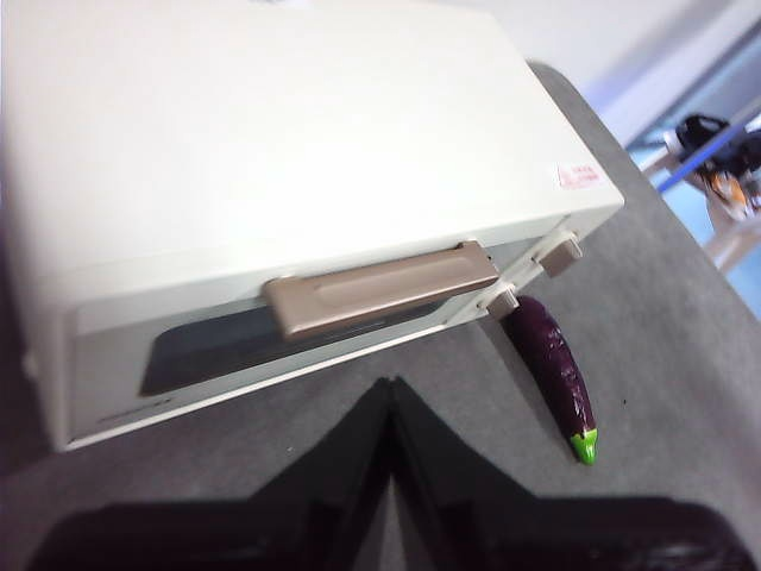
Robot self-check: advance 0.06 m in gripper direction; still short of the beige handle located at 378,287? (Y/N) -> Y
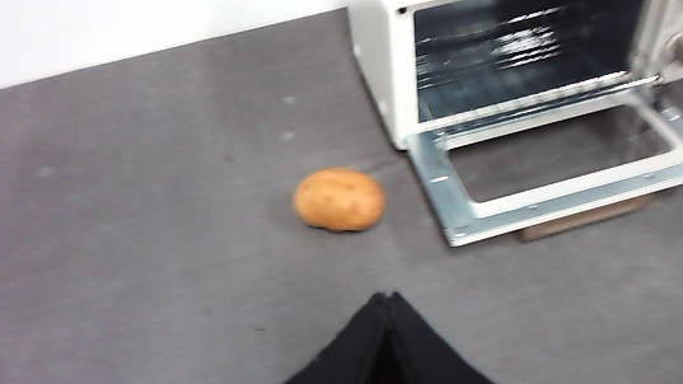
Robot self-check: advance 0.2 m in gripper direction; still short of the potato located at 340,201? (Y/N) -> Y
